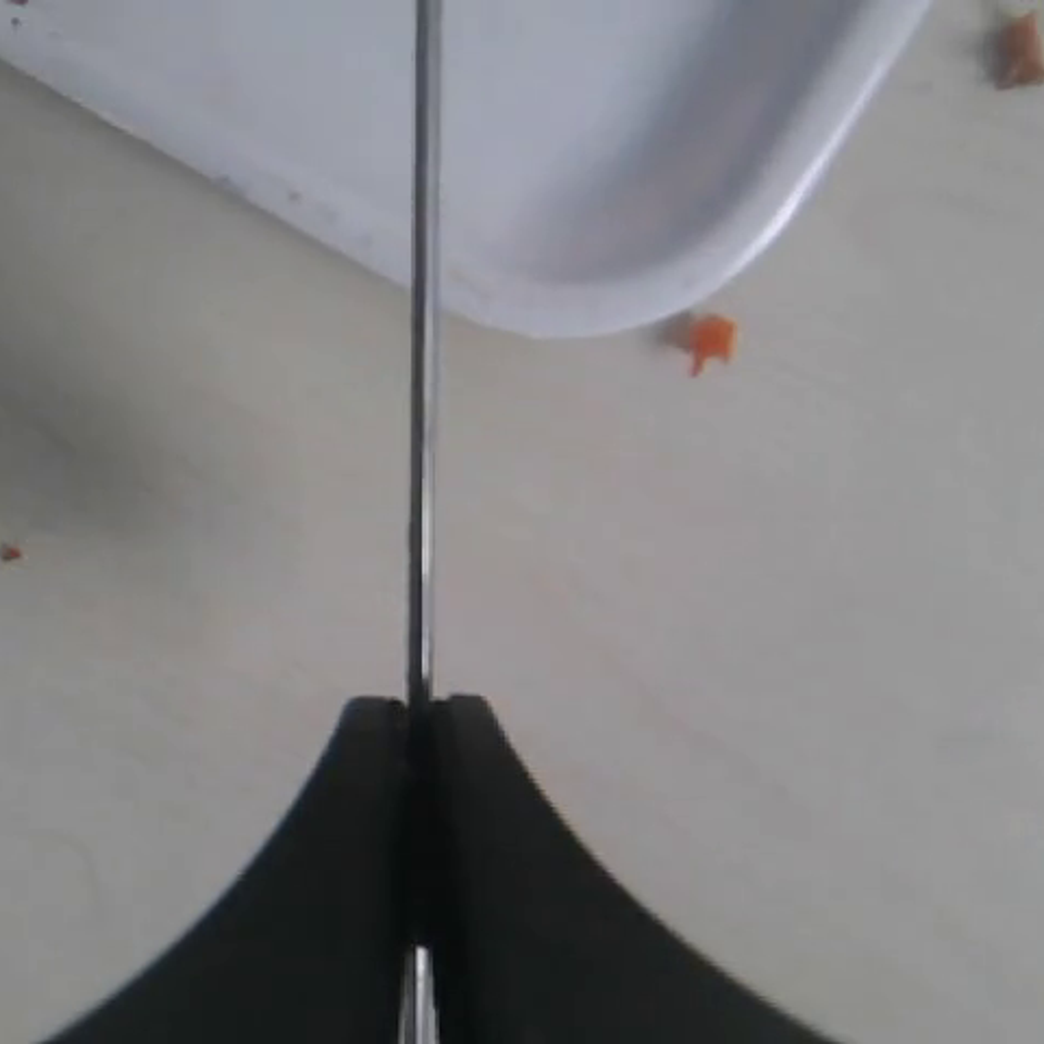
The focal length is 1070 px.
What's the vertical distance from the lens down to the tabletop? About 15 cm.
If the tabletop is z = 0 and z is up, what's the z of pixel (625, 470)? About 0 cm.
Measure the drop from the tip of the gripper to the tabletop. About 4 cm.
